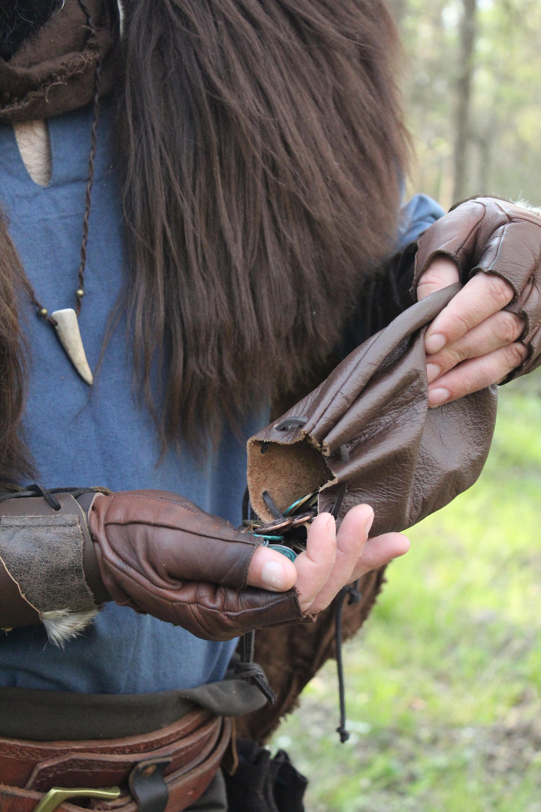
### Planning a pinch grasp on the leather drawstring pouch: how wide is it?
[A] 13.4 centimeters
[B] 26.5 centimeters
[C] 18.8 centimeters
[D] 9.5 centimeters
[A]

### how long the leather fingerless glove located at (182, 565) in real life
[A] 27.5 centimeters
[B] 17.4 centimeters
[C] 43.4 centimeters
[B]

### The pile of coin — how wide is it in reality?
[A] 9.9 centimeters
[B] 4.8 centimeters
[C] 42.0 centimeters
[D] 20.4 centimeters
[B]

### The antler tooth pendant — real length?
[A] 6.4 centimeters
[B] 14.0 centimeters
[A]

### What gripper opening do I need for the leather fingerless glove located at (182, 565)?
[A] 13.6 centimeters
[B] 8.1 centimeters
[B]

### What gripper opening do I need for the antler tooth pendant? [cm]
1.7 centimeters.

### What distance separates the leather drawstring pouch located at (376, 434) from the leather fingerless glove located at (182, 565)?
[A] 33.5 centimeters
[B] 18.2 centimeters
[B]

